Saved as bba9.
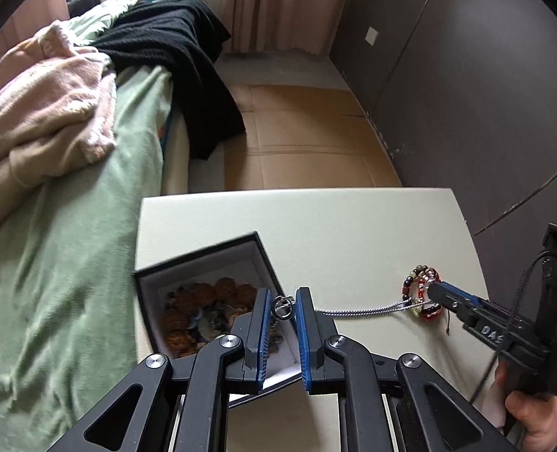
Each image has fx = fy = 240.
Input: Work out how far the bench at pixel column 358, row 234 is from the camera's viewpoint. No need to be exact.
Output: Around 26 cm.
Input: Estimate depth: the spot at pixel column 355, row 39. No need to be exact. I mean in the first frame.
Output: It's roughly 98 cm from the lens.
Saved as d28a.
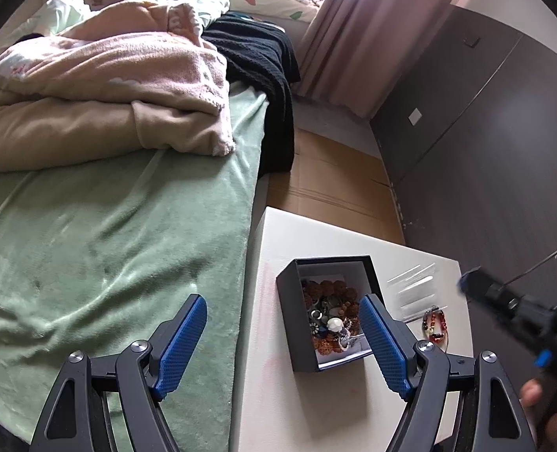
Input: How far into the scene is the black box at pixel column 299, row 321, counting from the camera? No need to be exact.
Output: 22 cm or so.
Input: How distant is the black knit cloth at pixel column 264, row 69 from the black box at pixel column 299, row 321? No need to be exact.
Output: approx 57 cm
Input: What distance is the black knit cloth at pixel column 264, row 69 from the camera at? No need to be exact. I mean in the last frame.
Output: About 51 cm from the camera.
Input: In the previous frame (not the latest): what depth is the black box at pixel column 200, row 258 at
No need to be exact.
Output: It's 17 cm away.
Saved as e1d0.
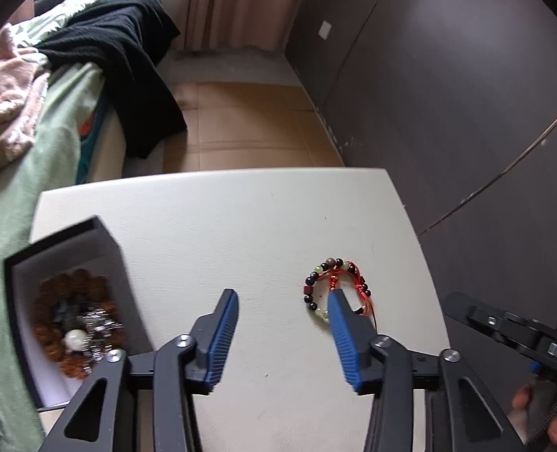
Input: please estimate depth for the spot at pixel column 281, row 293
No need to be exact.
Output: The spot at pixel column 281, row 293 sits about 20 cm away.
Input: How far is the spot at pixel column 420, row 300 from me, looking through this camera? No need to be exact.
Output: It's 22 cm away.
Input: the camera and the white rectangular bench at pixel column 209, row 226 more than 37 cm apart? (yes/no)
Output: No.
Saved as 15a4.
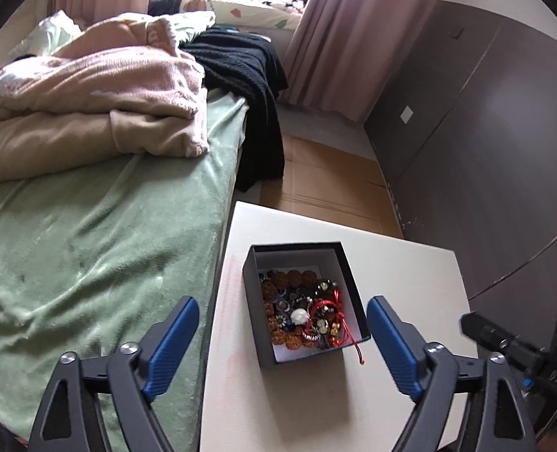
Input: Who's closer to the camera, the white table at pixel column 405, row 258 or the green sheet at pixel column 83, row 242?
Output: The green sheet is closer.
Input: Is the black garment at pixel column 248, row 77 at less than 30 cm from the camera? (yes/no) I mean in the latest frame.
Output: No.
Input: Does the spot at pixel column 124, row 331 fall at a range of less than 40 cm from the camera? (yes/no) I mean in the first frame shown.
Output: Yes.
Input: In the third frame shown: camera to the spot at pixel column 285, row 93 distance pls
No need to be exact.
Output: I'd say 108 cm.
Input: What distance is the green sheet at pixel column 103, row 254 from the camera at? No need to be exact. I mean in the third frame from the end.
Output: I'd estimate 22 cm.
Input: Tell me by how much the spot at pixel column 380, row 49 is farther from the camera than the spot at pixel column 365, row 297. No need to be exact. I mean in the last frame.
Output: By about 75 cm.
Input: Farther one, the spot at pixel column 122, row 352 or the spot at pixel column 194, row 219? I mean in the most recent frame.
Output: Looks like the spot at pixel column 194, row 219.
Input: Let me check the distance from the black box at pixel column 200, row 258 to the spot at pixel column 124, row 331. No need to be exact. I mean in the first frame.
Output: It's about 12 cm.
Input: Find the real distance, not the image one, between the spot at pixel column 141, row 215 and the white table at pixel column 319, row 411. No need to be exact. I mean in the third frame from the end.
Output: About 31 cm, straight-line.
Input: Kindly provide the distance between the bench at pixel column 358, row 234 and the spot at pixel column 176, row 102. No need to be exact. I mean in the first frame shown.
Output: They're about 53 cm apart.
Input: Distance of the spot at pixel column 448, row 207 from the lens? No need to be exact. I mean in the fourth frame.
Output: The depth is 78 cm.
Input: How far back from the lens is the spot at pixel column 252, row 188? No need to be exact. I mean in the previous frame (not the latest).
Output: Looks like 24 cm.
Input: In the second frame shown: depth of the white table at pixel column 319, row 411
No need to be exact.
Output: Roughly 21 cm.
